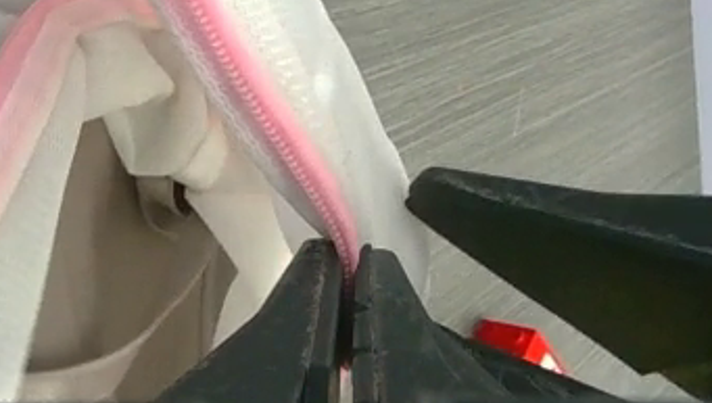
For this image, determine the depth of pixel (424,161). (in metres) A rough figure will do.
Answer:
About 0.43 metres.
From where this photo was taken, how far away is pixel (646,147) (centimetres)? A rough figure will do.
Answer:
About 60 centimetres.
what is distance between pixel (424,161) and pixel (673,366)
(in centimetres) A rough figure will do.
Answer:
About 26 centimetres.
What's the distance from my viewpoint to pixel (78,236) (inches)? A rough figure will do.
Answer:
About 10 inches.
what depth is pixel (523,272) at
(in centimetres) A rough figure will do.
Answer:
About 17 centimetres.
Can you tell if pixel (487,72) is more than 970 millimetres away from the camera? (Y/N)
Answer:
N.
